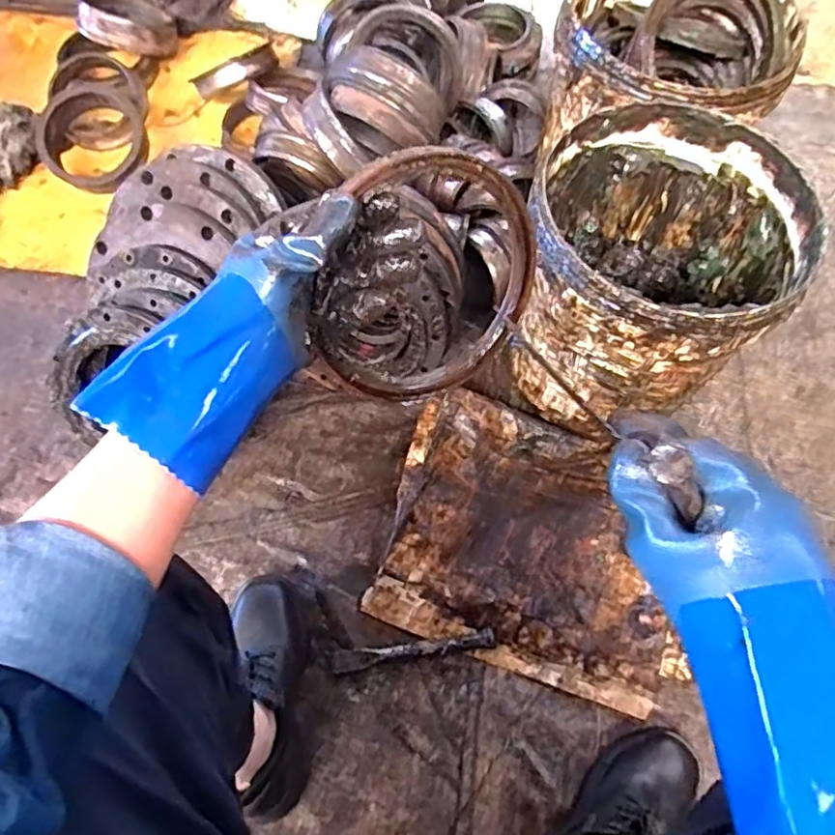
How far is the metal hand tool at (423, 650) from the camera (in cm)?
76.2
